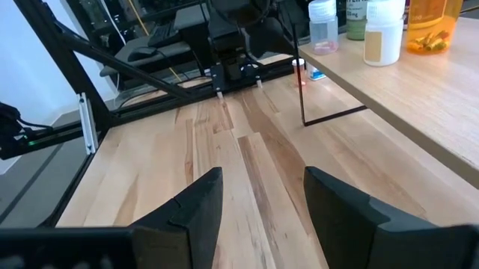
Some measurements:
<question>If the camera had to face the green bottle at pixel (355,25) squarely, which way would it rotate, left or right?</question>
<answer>Right</answer>
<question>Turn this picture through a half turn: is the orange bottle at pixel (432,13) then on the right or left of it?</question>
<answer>Left</answer>
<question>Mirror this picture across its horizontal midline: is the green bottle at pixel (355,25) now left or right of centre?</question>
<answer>Right</answer>
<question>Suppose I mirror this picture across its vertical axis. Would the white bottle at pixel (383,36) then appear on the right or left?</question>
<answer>Left</answer>
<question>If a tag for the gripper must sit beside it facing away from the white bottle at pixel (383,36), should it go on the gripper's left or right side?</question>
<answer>Left</answer>
